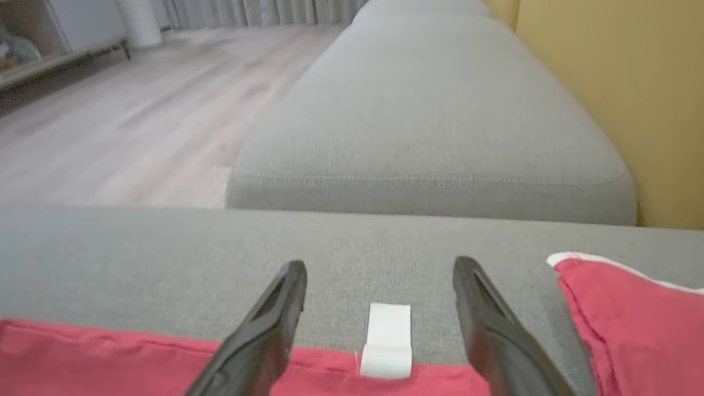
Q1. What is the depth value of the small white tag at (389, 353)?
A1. Roughly 19.0 cm

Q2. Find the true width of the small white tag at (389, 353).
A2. Roughly 2.4 cm

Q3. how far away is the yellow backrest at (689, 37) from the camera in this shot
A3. Roughly 40.3 cm

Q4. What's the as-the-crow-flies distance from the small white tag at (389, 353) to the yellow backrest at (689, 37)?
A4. Roughly 50.9 cm

